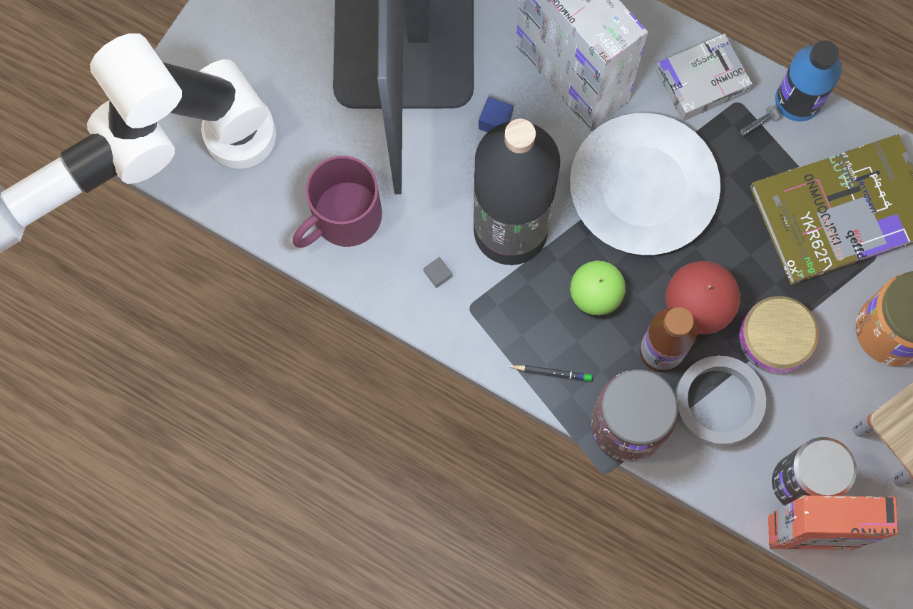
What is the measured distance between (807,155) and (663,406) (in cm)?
39.7

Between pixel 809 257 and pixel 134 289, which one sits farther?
pixel 134 289

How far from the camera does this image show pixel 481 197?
1.531m

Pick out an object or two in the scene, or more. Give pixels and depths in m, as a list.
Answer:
- book (839, 208): 1.703 m

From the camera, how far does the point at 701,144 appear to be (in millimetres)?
1727

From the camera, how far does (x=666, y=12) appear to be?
1.788 meters

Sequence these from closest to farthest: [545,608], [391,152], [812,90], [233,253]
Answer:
1. [391,152]
2. [812,90]
3. [545,608]
4. [233,253]

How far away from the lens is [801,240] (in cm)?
169.4

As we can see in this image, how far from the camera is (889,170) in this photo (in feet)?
5.627

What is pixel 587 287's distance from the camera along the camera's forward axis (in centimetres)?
164.3

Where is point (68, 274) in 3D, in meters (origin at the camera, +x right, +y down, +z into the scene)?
(-0.706, -0.054, 2.651)

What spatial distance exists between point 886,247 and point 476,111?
1.671 feet

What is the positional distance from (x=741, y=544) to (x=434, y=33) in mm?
1178

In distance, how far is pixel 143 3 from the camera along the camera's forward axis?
278.6 cm

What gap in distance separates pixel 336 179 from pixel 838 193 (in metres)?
0.590

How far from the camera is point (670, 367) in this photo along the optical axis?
64.98 inches

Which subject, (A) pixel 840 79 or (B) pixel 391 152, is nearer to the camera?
(B) pixel 391 152

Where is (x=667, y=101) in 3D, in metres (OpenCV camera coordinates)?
(0.256, -0.245, 1.758)
